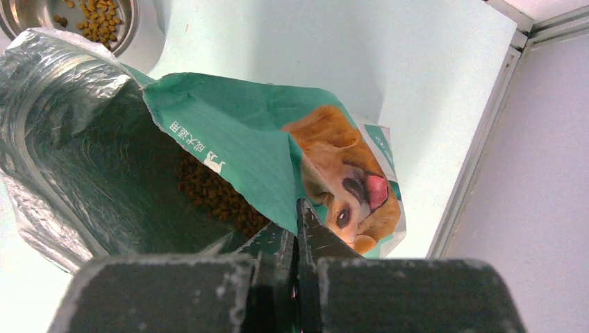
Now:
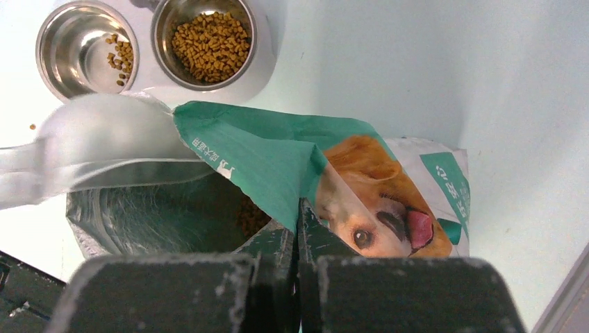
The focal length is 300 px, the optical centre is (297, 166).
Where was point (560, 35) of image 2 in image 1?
[419, 12]
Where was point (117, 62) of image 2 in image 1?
out of view
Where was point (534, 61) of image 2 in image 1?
[403, 34]
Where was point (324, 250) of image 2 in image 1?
on the gripper
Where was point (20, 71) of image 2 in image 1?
out of view
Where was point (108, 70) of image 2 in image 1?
out of view
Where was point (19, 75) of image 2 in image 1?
out of view
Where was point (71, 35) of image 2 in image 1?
out of view
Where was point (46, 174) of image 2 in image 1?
out of view
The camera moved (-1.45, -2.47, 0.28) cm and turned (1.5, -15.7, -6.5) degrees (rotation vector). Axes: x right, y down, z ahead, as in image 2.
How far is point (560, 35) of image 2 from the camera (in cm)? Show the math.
Same point in image 1: (419, 12)
Lens distortion: small
Corrected for the turn = (419, 12) rotated by (-1.5, 15.7, 6.5) degrees = (548, 17)
Shift in y = 17 − 35 = -18 px
Pixels from centre = 17 − 166 = -149 px
Depth = (focal length × move down − pixels from centre × move ahead) / shift = (300 × (-2.47) − (-149) × 0.28) / (-18) = (-741 − (-41.72)) / (-18) = -699.28 / (-18) = 38.8 cm
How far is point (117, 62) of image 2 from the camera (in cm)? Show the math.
Same point in image 1: out of view, so can't triangulate
Depth ≈ 41.1 cm
